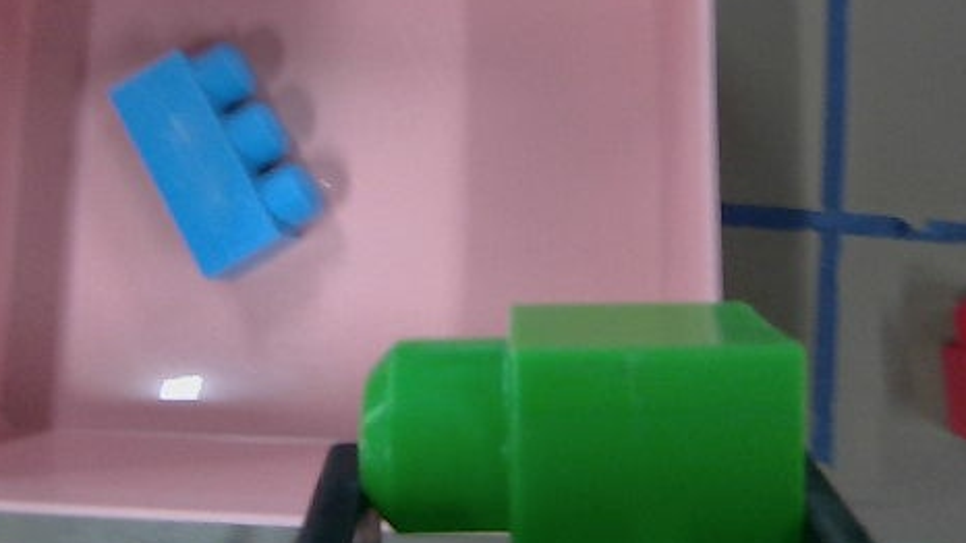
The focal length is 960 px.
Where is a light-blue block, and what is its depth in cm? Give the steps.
Pixel: (210, 146)
Endpoints: (162, 58), (270, 247)
Apparent size = √((270 - 162)² + (247 - 58)²) = 218 px
True size ≈ 9.8 cm
Distance from the camera = focal length × true size / apparent size = 960 × 9.8 / 218 = 43.2 cm
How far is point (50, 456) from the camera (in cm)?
39.8
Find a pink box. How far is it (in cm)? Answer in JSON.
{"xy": [473, 25], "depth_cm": 45.3}
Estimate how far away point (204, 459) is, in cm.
40.1
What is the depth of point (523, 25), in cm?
45.1
